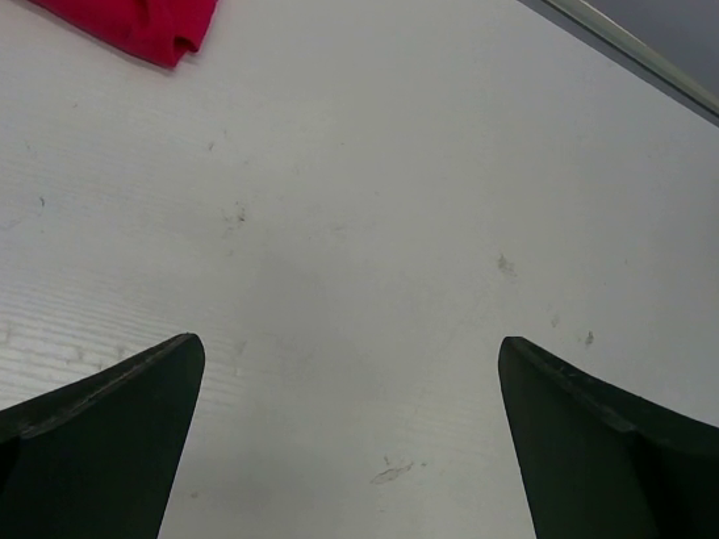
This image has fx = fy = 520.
Comparing point (42,404) and point (292,136), the smaller distance from the camera belongs to point (42,404).
Comparing the table @ (375,161) and point (196,50), the smaller distance from the camera belongs to point (196,50).
Comparing point (304,417) and point (346,79), the smaller distance from the camera belongs to point (304,417).
